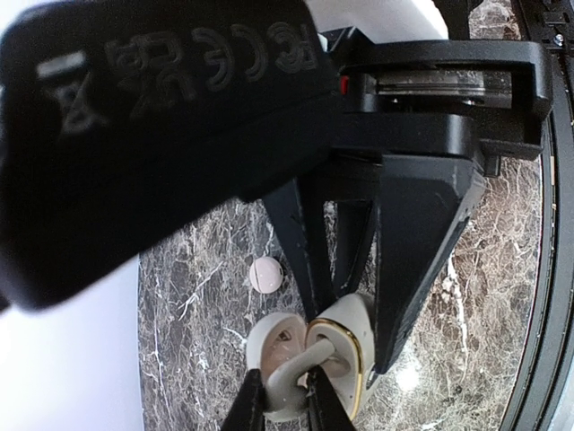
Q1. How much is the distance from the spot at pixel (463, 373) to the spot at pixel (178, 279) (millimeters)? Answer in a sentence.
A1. The distance separating the spot at pixel (463, 373) and the spot at pixel (178, 279) is roughly 480 mm.

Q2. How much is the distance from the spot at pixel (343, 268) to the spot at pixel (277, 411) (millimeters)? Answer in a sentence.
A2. The distance separating the spot at pixel (343, 268) and the spot at pixel (277, 411) is roughly 68 mm.

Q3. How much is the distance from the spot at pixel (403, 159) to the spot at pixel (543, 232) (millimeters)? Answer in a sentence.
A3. The distance separating the spot at pixel (403, 159) and the spot at pixel (543, 232) is roughly 283 mm.

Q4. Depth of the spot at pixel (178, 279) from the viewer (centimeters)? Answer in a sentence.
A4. The spot at pixel (178, 279) is at a depth of 54.2 cm.

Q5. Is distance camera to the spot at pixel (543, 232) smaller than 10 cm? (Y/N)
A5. N

